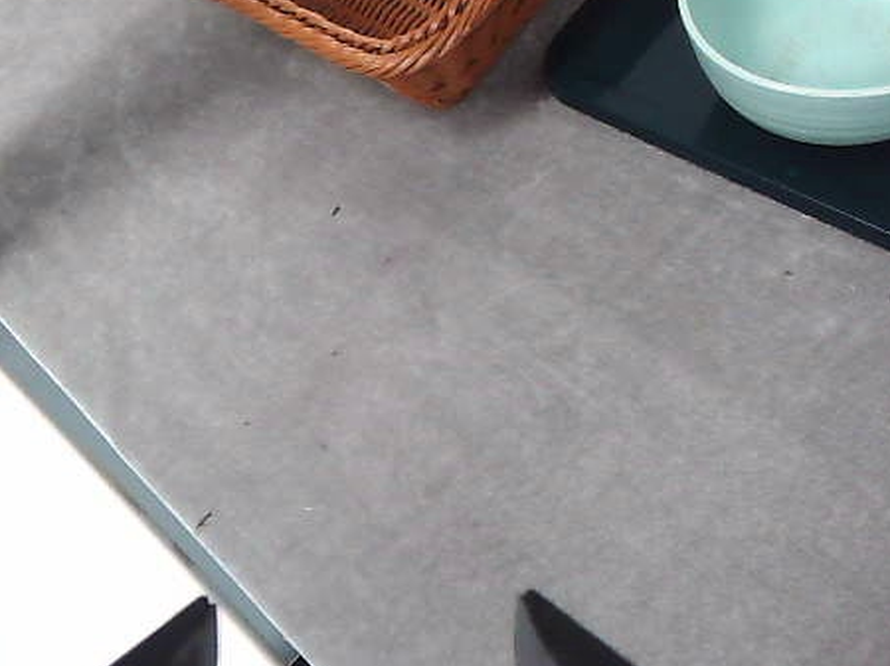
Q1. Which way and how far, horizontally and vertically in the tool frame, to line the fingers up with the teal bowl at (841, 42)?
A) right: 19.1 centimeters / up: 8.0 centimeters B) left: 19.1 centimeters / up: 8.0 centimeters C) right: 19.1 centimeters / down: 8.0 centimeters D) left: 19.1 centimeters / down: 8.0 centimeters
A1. A) right: 19.1 centimeters / up: 8.0 centimeters

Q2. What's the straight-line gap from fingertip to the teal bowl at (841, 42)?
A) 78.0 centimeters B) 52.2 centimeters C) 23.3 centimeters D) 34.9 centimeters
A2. D) 34.9 centimeters

